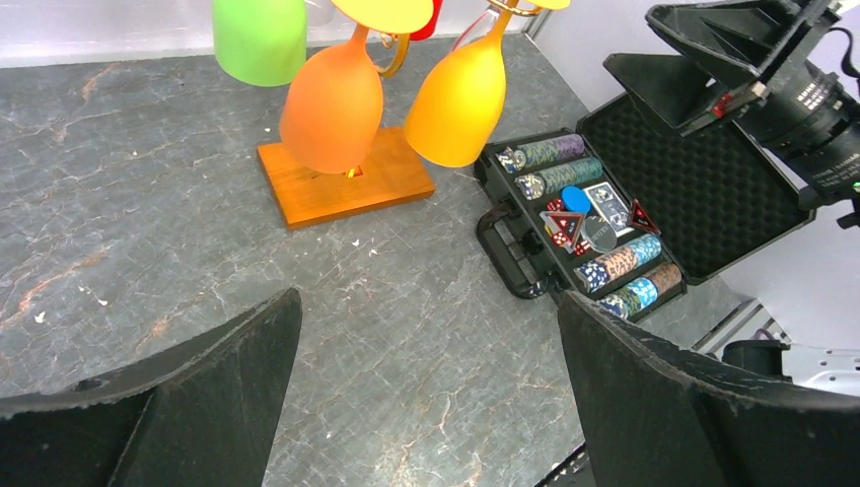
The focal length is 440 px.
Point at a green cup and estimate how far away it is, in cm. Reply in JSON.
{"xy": [258, 25], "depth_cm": 35.6}
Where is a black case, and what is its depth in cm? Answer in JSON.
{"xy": [706, 183], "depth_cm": 70.1}
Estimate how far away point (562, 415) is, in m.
0.546
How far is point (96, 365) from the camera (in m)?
0.399
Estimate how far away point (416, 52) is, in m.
0.792
